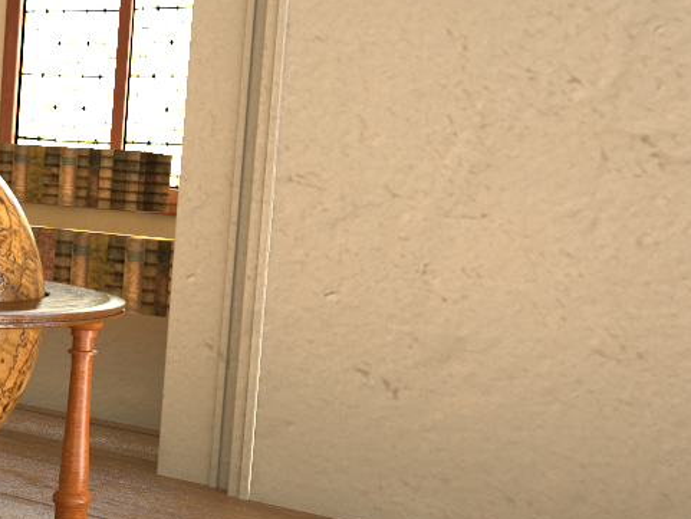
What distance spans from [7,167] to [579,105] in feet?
9.82

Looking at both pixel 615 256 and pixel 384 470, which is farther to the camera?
pixel 384 470

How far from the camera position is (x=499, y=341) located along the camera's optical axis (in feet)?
15.8

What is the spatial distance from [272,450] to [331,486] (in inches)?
11.7

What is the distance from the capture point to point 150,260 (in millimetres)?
5918

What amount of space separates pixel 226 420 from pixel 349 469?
25.7 inches

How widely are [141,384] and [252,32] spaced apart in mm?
2218

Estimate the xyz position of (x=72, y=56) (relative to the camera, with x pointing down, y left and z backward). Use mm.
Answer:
(-1111, 1492, -6902)

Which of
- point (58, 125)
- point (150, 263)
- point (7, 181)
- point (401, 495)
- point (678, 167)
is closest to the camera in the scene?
point (678, 167)

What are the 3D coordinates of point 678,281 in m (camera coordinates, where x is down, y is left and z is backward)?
(0.08, -1.14, -4.55)

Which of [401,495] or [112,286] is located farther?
[112,286]

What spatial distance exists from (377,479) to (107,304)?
2493 millimetres

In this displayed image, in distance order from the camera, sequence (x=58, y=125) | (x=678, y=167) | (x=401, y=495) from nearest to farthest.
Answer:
(x=678, y=167) → (x=401, y=495) → (x=58, y=125)

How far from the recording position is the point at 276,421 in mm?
5227

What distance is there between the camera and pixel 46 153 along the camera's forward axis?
244 inches

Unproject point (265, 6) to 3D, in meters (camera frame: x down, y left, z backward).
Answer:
(-1.05, 0.34, -5.36)

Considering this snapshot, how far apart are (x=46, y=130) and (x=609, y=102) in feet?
11.4

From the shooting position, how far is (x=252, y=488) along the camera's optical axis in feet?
17.3

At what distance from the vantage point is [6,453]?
18.7 ft

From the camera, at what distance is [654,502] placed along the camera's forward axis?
4573 millimetres

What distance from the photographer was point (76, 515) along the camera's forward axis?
2947 mm

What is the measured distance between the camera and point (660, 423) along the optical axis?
15.0 feet

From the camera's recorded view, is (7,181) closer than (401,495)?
No
